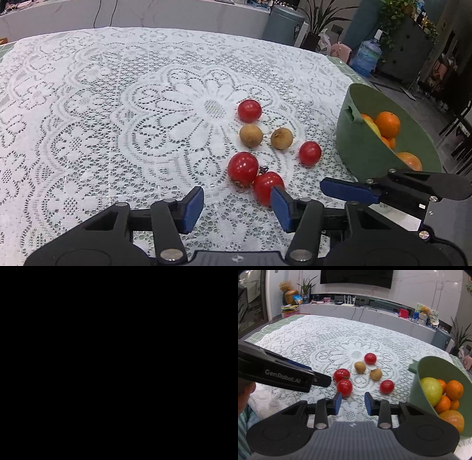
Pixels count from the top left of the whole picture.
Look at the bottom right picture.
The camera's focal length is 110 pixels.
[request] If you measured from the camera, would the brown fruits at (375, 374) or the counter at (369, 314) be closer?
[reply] brown fruits
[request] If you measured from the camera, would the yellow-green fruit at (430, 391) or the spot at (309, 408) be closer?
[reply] spot at (309, 408)
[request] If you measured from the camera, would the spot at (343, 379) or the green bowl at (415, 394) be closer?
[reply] green bowl at (415, 394)
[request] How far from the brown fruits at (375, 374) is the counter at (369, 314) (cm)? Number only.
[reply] 145.1
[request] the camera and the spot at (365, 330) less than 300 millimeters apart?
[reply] No.
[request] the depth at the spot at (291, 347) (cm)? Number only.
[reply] 31.6
